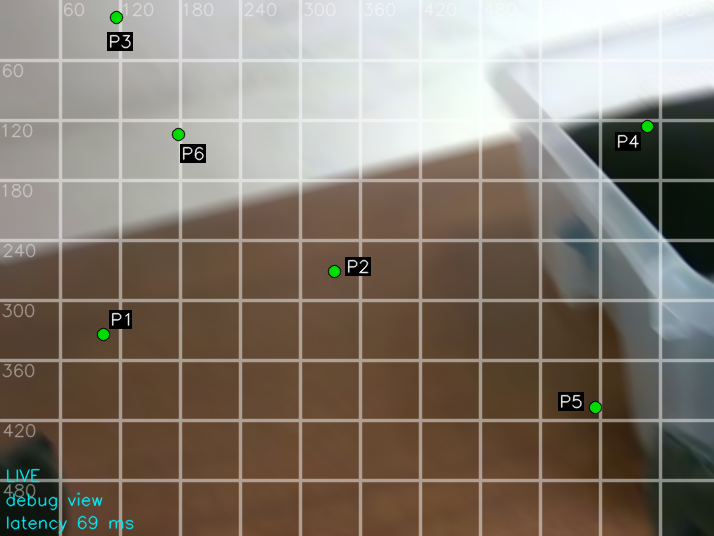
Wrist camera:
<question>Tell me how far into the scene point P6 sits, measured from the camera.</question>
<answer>roughly 607 millimetres</answer>
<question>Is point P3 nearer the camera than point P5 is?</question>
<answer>no</answer>
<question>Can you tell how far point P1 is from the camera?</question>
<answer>roughly 488 millimetres</answer>
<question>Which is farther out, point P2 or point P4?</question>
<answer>point P2</answer>
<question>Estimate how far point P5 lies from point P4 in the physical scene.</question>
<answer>roughly 142 millimetres</answer>
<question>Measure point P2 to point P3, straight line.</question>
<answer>roughly 318 millimetres</answer>
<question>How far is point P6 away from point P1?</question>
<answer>roughly 225 millimetres</answer>
